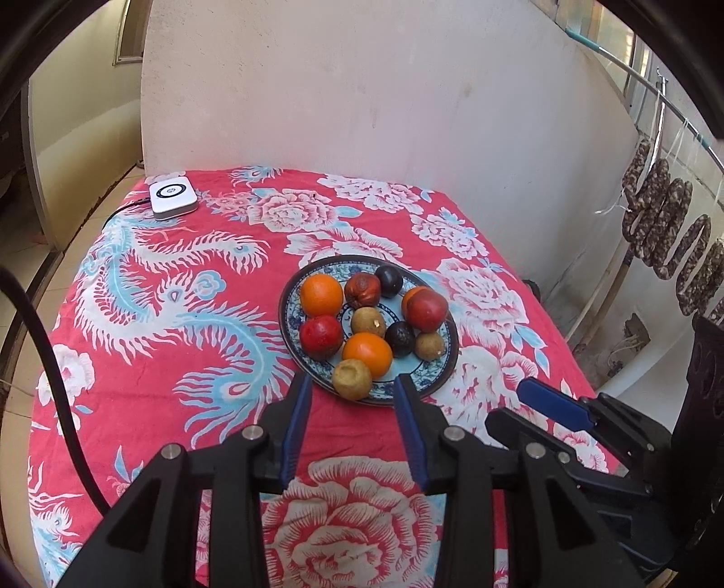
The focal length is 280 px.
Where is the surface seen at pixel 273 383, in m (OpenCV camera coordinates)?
(-0.051, 0.050, 0.177)

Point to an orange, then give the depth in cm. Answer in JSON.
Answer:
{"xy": [367, 354], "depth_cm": 17.7}

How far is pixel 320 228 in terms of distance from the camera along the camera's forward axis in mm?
313

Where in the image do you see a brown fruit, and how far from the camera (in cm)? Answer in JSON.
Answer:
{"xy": [350, 376], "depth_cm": 15.7}

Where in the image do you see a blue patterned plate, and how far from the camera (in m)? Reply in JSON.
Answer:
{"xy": [286, 316], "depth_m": 0.202}

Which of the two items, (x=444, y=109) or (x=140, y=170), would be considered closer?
(x=444, y=109)

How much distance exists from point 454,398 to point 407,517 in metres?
0.100

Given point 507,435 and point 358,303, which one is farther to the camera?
point 358,303

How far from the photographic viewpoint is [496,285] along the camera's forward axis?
1.073ft

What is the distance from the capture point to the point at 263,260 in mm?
255

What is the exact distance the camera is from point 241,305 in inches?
8.44

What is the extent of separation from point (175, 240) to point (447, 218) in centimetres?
40.4

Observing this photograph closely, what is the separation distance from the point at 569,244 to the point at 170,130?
1150 millimetres

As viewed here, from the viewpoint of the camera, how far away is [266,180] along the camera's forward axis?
37.1cm

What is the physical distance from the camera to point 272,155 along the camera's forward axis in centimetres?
37.8

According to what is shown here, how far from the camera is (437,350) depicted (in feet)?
0.669

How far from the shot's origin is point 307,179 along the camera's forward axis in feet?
1.307

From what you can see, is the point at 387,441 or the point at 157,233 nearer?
the point at 387,441

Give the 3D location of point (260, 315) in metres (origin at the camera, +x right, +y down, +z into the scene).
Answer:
(-0.070, 0.005, 0.212)

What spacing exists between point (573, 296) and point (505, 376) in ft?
3.223
